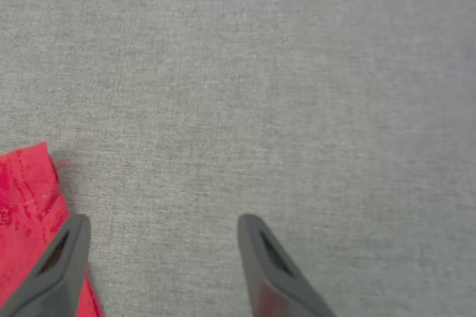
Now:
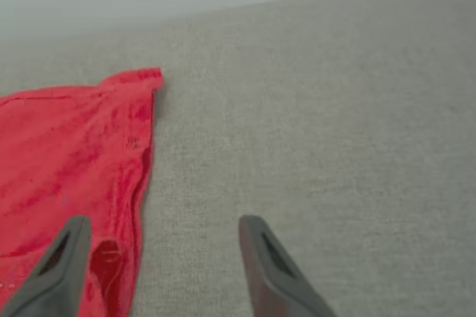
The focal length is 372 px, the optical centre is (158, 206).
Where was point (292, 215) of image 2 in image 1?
[327, 288]
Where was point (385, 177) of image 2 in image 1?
[459, 249]
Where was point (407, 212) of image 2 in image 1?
[472, 307]
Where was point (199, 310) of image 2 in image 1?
out of view
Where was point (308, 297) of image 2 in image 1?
on the gripper
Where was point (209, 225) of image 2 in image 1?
[220, 285]
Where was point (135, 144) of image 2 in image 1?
moved
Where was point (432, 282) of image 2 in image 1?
out of view
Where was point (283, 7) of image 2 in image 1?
out of view
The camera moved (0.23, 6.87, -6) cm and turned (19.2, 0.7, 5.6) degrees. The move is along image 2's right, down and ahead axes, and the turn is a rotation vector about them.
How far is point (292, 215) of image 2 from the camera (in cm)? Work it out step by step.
Match in image 1: (327, 288)
Lens distortion: small
Corrected for the turn = (327, 288) rotated by (-19.2, -0.7, -5.6) degrees = (359, 413)
Disparity in y = 413 - 215 = 198 px
Pixels from centre = 413 - 206 = 207 px
Depth = (focal length * move down - pixels from centre * move ahead) / disparity = (372 * 6.87 - 207 * (-6)) / 198 = (2555.64 - (-1242)) / 198 = 3797.64 / 198 = 19.2 cm
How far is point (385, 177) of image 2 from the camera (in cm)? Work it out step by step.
Match in image 1: (459, 249)
Lens distortion: too large to triangulate
Estimated depth ~ 19.6 cm
